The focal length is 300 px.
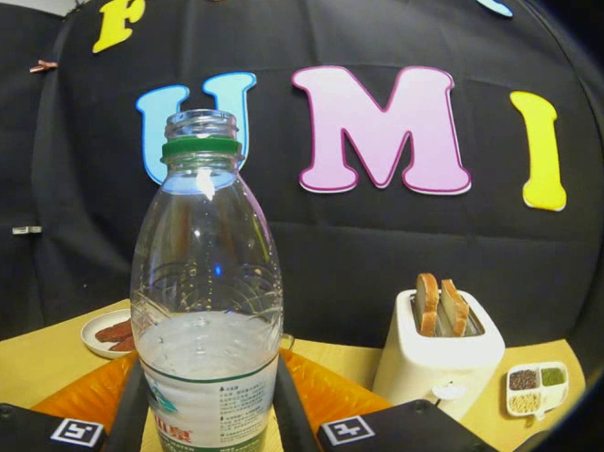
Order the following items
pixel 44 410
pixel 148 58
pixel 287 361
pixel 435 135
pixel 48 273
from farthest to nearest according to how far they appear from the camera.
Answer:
pixel 48 273 → pixel 148 58 → pixel 435 135 → pixel 287 361 → pixel 44 410

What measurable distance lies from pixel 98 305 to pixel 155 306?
0.929 meters

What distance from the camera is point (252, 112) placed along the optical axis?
585mm

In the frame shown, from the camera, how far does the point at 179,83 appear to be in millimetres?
619

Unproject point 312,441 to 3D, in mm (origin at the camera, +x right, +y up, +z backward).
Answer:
(10, -75, -70)

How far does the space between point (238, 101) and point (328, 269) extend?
446 mm

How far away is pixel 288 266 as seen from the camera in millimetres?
600

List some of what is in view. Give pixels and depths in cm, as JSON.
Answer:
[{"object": "smooth white plastic-looking toaster", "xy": [435, 360], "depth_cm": 22.8}]

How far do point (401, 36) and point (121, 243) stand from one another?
0.939m

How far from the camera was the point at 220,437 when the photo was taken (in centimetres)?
9.1

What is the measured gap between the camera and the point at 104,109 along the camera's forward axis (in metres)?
0.680

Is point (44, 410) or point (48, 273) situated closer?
point (44, 410)

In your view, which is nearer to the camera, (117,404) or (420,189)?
(117,404)

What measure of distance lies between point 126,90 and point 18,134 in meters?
0.475

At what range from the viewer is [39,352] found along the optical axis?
1.138 ft

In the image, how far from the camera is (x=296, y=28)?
54.6 cm

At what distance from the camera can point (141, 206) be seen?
679mm

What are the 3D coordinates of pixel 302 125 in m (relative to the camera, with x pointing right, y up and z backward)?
(0.010, 0.226, -0.566)
